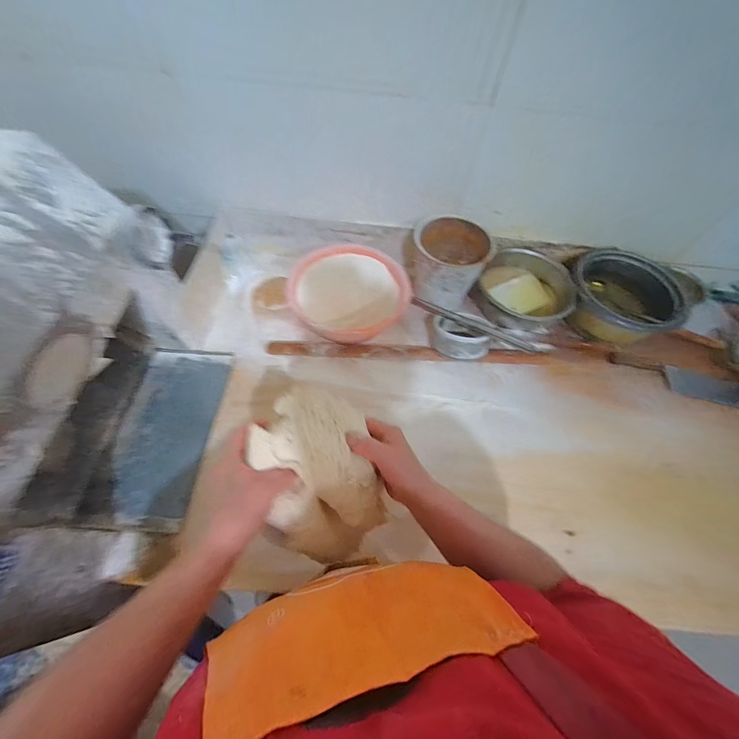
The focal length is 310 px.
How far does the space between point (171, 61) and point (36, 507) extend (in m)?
0.822

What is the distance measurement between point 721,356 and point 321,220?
3.059 ft

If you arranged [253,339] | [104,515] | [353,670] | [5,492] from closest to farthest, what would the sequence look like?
[353,670], [5,492], [104,515], [253,339]

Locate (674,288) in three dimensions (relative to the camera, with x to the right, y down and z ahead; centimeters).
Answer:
(59.5, -15.7, 60.7)

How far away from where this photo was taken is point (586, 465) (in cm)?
65.3

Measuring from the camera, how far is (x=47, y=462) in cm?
49.8

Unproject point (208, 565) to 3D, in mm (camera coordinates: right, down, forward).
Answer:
(-150, 181, 289)

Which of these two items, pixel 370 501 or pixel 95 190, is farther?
pixel 95 190

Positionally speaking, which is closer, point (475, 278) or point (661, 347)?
point (475, 278)

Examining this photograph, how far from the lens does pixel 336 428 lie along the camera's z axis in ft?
1.242

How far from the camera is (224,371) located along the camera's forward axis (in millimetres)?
698

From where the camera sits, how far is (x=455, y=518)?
365mm

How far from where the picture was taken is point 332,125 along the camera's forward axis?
695 mm

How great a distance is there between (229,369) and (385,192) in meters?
0.552

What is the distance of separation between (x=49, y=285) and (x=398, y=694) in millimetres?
565

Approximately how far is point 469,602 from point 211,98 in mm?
948

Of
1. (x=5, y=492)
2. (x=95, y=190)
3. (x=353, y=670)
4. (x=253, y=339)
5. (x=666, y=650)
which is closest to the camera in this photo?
(x=353, y=670)

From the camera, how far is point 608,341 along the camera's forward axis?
0.691m

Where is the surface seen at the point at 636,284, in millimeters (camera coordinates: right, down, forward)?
(580, -184, 676)

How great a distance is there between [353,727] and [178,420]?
0.613 m

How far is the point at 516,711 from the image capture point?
176mm

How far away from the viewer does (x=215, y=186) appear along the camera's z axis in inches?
28.93

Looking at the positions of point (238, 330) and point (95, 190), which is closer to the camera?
point (95, 190)
